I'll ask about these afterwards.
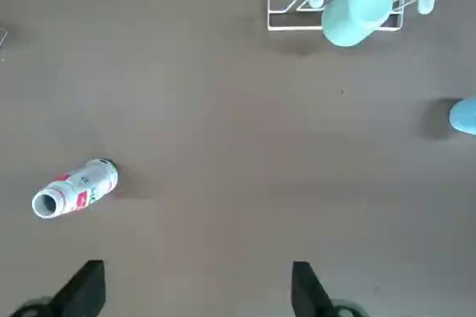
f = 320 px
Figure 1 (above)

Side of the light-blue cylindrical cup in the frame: right.
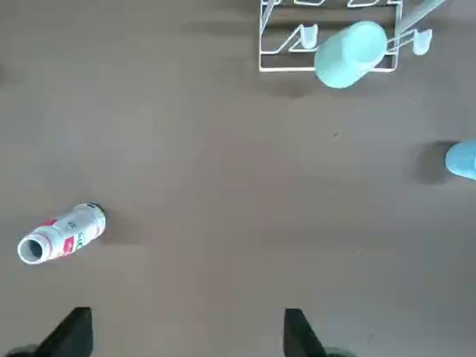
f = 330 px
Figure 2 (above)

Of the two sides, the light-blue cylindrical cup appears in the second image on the right.
